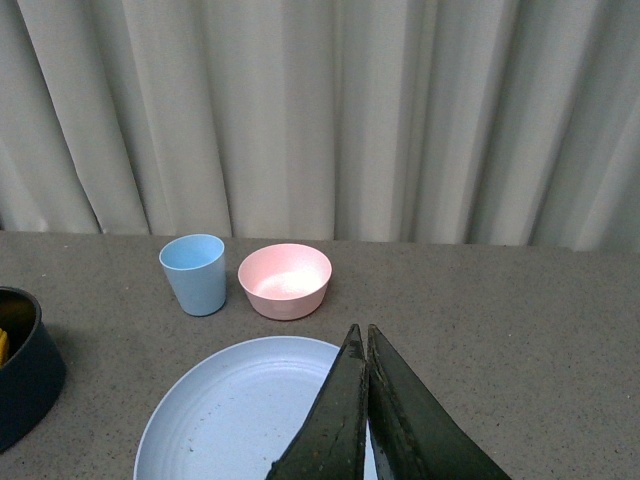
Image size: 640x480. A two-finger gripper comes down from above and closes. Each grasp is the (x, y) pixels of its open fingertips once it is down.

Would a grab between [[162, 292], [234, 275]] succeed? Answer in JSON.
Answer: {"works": true}

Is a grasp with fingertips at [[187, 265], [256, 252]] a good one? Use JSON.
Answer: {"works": false, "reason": "misses"}

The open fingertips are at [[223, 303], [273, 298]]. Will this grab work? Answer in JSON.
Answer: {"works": false, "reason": "blocked"}

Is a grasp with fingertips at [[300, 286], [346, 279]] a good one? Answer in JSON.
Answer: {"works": true}

